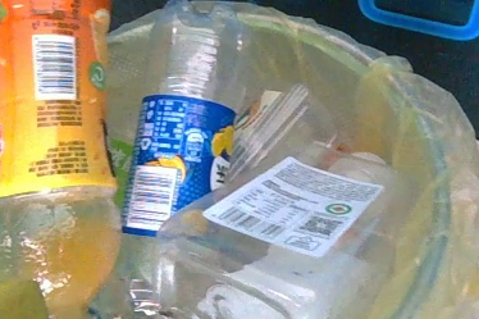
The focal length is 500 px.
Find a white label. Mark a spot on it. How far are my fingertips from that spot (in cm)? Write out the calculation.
Where the fingertips would meet: at (292, 303), depth ~ 9.3 cm
White label: at (54, 51), depth ~ 24.7 cm
Ahead = object depth - fingertip depth = 24.7 - 9.3 = 15.4 cm
Right of the fingertips ~ -11.5 cm
Down from the fingertips ~ -6.7 cm
Total distance = sqrt(ahead**2 + right**2 + down**2) = sqrt(15.4**2 + (-11.5)**2 + (-6.7)**2) = 20.4 cm
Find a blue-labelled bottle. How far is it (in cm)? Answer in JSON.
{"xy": [196, 77], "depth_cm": 28.2}
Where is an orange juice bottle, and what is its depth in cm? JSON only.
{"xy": [54, 224], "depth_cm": 22.6}
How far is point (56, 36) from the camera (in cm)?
24.9
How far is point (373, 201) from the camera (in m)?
0.255
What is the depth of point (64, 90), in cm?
24.5
